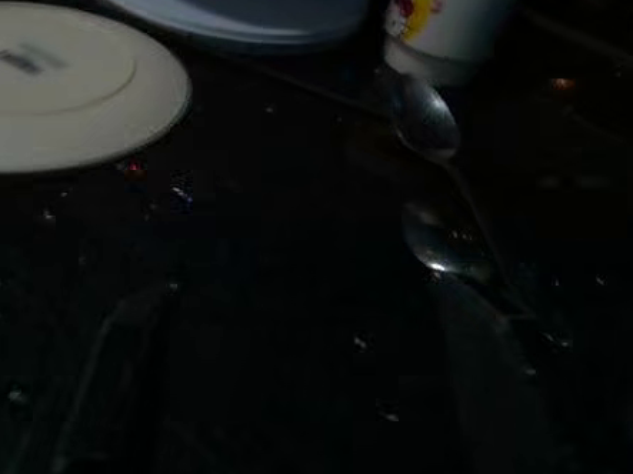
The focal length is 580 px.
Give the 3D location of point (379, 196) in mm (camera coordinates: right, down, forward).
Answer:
(33, -22, 314)

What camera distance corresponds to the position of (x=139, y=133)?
0.298 m

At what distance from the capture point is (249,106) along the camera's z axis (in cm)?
35.3

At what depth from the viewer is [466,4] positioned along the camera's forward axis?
0.395 metres

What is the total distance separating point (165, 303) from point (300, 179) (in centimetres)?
22.2

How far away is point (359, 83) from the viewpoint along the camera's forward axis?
417mm

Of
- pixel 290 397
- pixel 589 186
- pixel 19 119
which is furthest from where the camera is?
pixel 589 186

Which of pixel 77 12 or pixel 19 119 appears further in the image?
pixel 77 12

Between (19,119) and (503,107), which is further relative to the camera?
(503,107)

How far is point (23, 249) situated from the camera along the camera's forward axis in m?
0.219

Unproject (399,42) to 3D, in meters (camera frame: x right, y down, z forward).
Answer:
(0.060, -0.145, 0.428)

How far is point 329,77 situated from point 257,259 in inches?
8.16

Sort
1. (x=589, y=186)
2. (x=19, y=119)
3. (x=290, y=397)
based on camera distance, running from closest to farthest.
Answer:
(x=290, y=397), (x=19, y=119), (x=589, y=186)

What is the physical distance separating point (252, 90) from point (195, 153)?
8.9 centimetres

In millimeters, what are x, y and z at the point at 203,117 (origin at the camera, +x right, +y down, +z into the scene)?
(-66, -70, 331)

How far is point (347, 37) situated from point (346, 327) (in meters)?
0.298

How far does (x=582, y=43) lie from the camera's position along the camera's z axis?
0.430 m

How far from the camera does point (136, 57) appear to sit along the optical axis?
353 millimetres

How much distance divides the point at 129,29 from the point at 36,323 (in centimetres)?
25.5

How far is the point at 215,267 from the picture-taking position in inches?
9.47

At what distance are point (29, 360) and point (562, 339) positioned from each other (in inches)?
8.40

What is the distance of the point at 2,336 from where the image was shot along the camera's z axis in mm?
187
